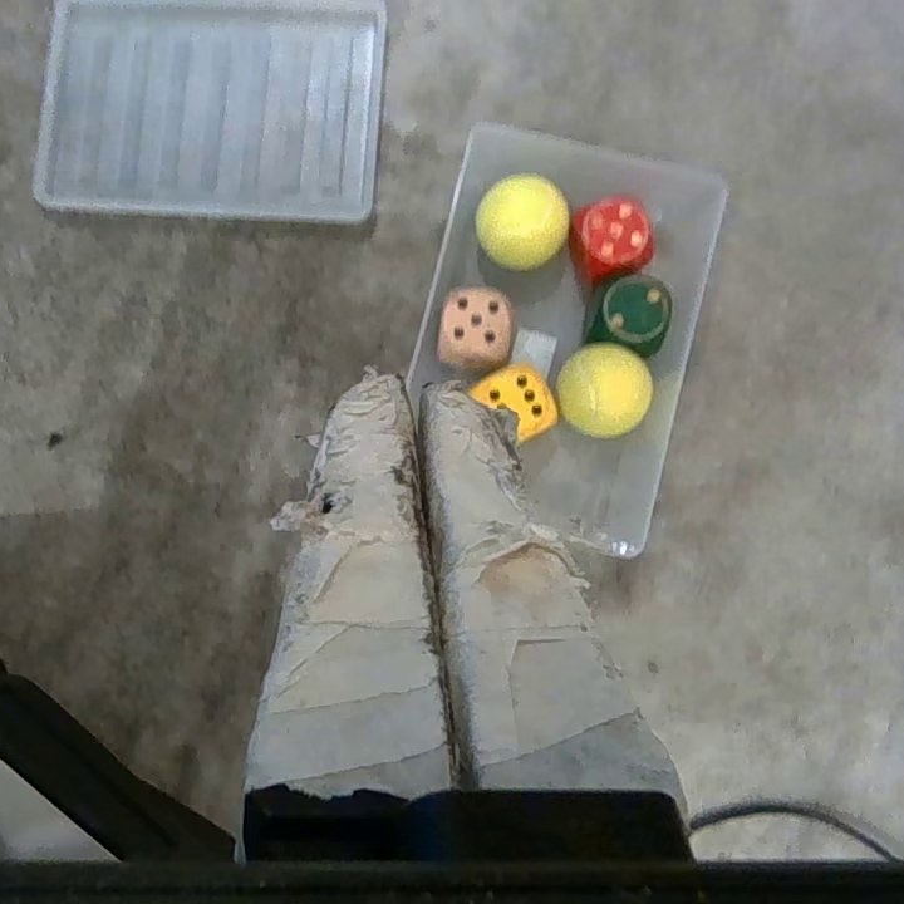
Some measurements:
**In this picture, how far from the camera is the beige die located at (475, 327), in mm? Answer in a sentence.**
From the lens, the beige die located at (475, 327) is about 572 mm away.

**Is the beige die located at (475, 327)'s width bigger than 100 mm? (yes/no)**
no

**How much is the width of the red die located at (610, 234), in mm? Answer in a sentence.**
In reality, the red die located at (610, 234) is 58 mm wide.

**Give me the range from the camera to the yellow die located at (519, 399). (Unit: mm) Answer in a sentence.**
In this image, the depth of the yellow die located at (519, 399) is roughly 562 mm.

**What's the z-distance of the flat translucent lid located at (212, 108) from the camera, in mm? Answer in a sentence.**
The flat translucent lid located at (212, 108) has a depth from the camera of 656 mm.

